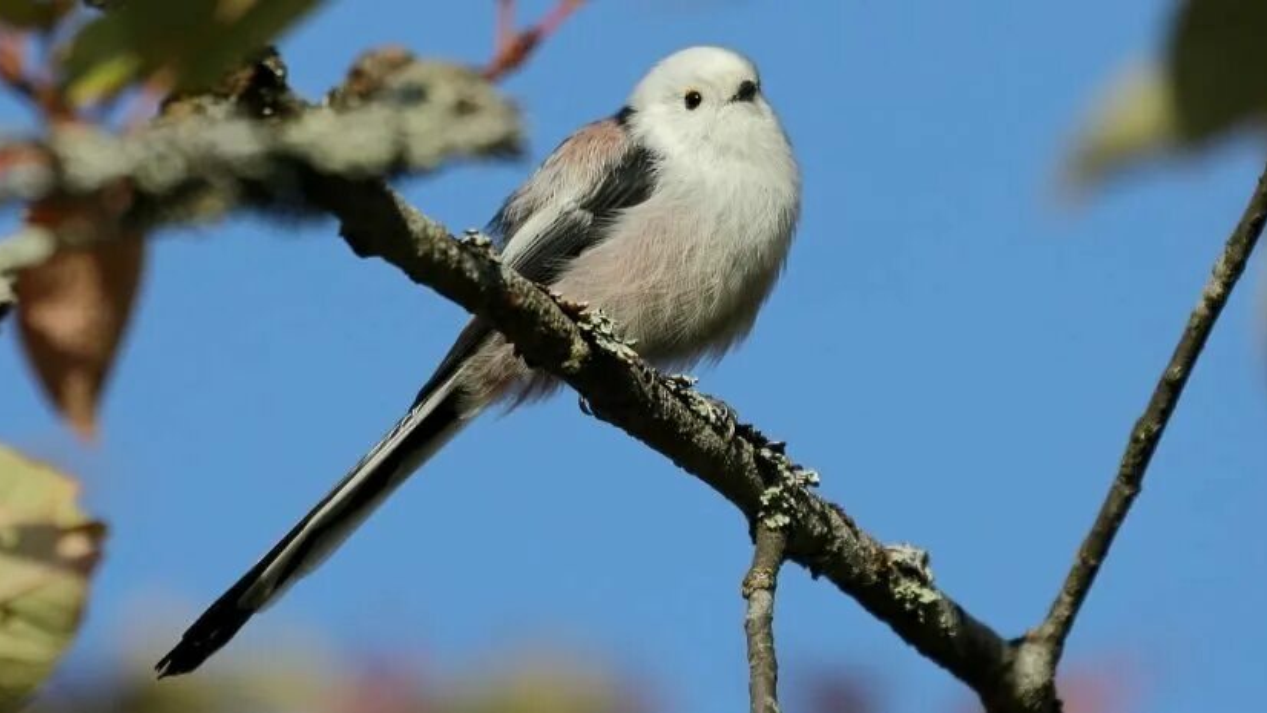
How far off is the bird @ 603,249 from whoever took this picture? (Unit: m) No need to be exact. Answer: Roughly 0.43 m.
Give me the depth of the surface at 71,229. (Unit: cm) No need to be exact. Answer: The camera is 23 cm from the surface at 71,229.
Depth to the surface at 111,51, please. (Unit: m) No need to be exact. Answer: 0.23 m, roughly.
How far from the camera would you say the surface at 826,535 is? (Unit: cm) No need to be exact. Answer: About 35 cm.
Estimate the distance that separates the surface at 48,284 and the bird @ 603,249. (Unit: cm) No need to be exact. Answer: Around 20 cm.
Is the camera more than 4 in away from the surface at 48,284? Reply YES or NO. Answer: YES.
